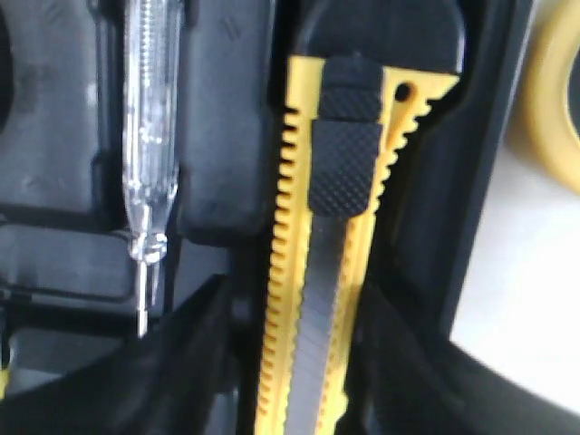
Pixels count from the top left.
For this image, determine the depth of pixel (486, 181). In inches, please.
4.1 inches
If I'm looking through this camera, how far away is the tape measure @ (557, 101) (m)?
0.104 meters
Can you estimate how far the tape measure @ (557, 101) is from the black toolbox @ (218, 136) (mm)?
79 millimeters
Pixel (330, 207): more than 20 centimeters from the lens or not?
No
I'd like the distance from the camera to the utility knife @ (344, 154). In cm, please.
10.0 centimeters
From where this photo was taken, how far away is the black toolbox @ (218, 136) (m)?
0.106 meters
